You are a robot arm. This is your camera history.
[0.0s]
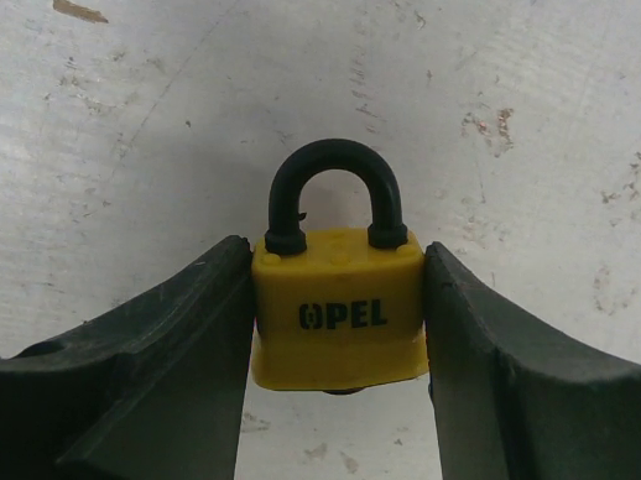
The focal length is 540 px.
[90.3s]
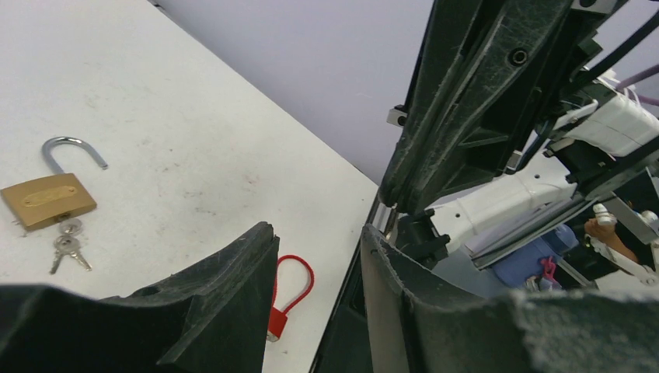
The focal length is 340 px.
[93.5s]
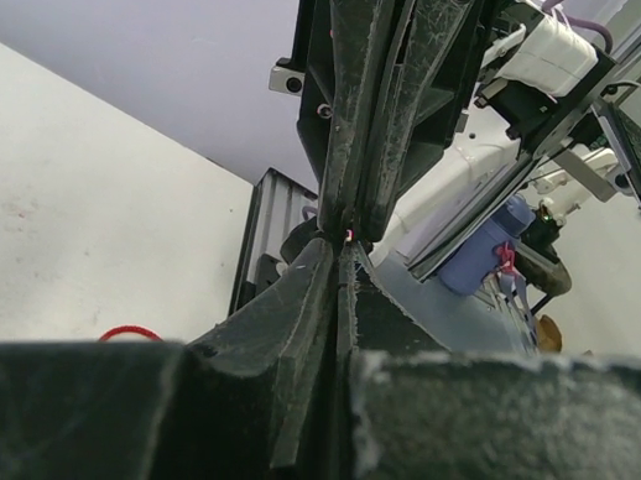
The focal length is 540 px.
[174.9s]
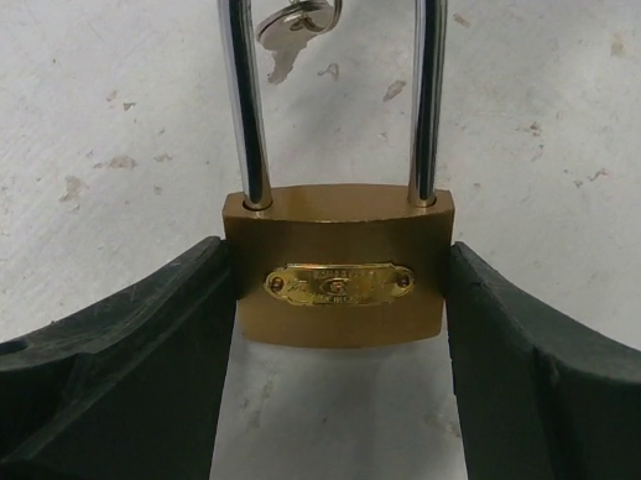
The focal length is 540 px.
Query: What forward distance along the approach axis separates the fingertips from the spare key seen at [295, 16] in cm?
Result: 3
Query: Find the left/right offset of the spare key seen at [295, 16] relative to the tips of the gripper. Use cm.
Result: left by 1
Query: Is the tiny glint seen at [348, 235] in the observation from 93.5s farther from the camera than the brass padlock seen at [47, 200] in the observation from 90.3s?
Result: No
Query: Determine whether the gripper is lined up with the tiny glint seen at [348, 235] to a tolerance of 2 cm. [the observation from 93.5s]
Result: Yes
